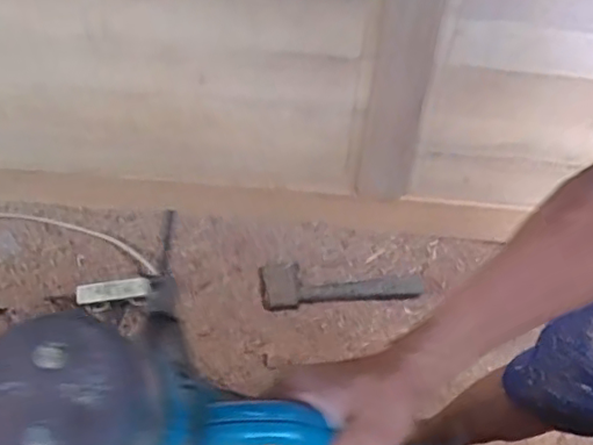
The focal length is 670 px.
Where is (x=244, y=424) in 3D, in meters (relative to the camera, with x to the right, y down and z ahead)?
(-0.032, 0.126, 0.407)

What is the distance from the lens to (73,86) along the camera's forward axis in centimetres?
120.8

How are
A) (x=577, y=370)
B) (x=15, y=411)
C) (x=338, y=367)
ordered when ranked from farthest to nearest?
1. (x=577, y=370)
2. (x=338, y=367)
3. (x=15, y=411)

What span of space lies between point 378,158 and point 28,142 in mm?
661

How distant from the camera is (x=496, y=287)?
442mm

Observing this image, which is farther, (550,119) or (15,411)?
(550,119)

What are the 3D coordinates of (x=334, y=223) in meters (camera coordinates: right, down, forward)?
(0.082, 0.004, 1.411)

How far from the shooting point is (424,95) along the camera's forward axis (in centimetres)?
122.7

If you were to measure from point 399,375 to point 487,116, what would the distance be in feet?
2.869

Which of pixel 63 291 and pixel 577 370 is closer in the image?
pixel 577 370

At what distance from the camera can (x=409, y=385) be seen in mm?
420

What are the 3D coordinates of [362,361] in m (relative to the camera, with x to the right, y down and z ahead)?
(0.046, 0.096, 0.451)

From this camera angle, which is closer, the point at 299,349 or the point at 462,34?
the point at 462,34

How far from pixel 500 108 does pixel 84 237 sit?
0.845 m

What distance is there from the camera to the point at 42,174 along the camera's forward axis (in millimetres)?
1344

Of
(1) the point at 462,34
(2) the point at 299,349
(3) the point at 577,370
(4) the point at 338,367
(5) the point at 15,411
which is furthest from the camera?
(2) the point at 299,349

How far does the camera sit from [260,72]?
1.204 m

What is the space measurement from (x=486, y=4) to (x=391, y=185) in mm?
405

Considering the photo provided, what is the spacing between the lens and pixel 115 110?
1255 millimetres

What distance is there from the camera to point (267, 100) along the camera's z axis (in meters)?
1.248

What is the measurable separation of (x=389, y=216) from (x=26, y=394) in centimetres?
109.4

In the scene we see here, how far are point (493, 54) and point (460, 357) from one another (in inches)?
31.21

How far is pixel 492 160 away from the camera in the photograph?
127.8 cm
